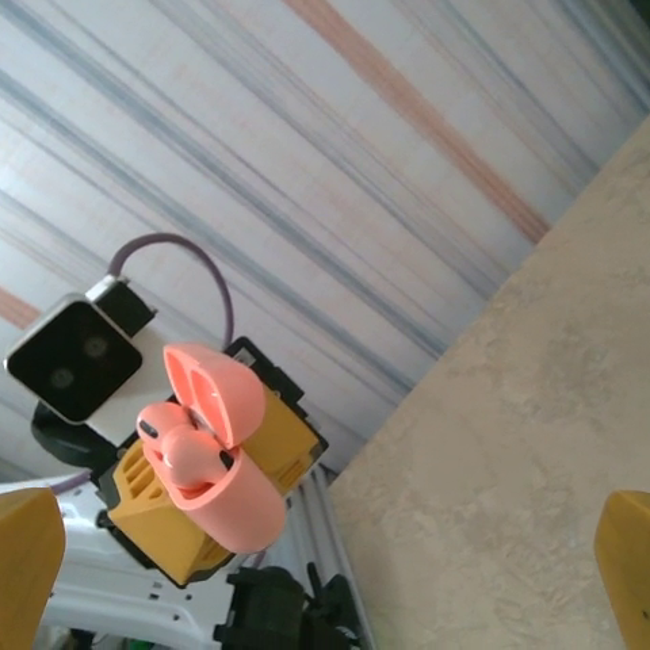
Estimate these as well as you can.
[request] What forward advance puts the fingertips level with the pink charging case at (209, 474)?
[a] 2 centimeters
[b] 7 centimeters
[c] 4 centimeters
[reply] c
[request] aim check on the pink charging case at (209, 474), tolerance 2.1 centimeters
[a] Yes
[b] No
[reply] b
